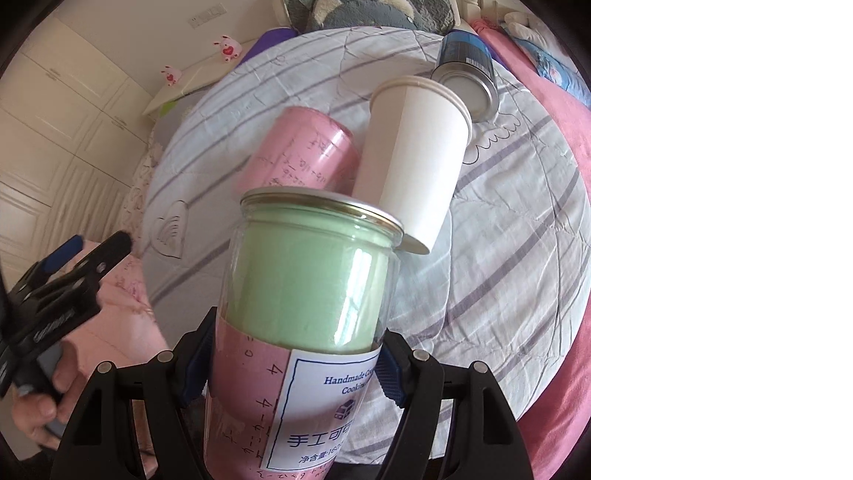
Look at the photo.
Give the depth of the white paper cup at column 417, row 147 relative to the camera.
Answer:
0.094m.
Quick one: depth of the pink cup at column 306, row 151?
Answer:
0.117m.
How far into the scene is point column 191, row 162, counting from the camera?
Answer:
0.236m.
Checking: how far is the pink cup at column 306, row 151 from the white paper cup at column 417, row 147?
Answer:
0.060m.
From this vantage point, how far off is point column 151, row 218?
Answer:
0.236m.
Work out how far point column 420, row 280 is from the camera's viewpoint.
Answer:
0.125m.
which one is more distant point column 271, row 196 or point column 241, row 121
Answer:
Point column 241, row 121.
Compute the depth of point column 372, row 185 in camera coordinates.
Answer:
0.105m.
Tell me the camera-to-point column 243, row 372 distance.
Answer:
0.062m.
